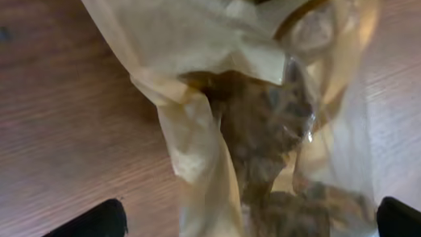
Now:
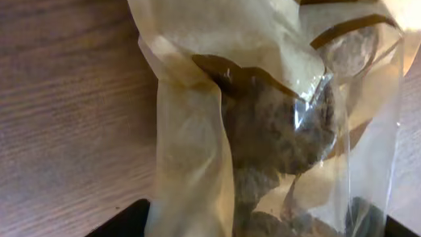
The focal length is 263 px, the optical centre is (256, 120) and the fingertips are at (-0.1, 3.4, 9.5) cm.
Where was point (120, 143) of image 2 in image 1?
[123, 140]
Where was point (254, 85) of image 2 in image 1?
[236, 85]
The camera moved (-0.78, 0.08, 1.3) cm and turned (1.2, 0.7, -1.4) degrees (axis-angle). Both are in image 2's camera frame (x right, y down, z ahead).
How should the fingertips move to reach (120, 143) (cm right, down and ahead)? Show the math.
Same point in image 1: (123, 140)
Lens distortion: small
Corrected for the turn = (123, 140) rotated by (-1.2, -0.7, 1.4) degrees = (118, 142)
Parallax in x = 118 - 120 = -2 px, too small to triangulate
Estimated depth ≈ 11.3 cm
Right of the camera = (x - centre x) × depth / focal length = (120 - 256) × 11.3 / 263 = -5.8 cm
Down from the camera = (y - centre y) × depth / focal length = (143 - 120) × 11.3 / 263 = 1.0 cm
Offset = (right, down, depth) - fingertips = (-5.8, 1.0, 11.3) - (-0.1, 3.4, 9.5) = (-5.7, -2.4, 1.8) cm
Would the fingertips close on that exact spot? no
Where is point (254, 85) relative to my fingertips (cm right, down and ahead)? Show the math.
Same point in image 1: (236, 85)
Lens distortion: small
Corrected for the turn = (236, 85) rotated by (-1.2, -0.7, 1.4) degrees = (234, 90)
Parallax in x = 234 - 254 = -20 px
Pixels from centre = 234 - 256 = -22 px
Depth = (focal length × move right - pixels from centre × move ahead) / parallax = (263 × (-0.78) - (-22) × 1.3) / (-20) = (-205.14 - (-28.6)) / (-20) = -176.54 / (-20) = 8.8 cm
Right of the camera = (x - centre x) × depth / focal length = (254 - 256) × 8.8 / 263 = -0.1 cm
Down from the camera = (y - centre y) × depth / focal length = (85 - 120) × 8.8 / 263 = -1.2 cm
Offset = (right, down, depth) - fingertips = (-0.1, -1.2, 8.8) - (-0.1, 3.4, 9.5) = (0.0, -4.6, -0.7) cm
Would the fingertips close on that exact spot? no
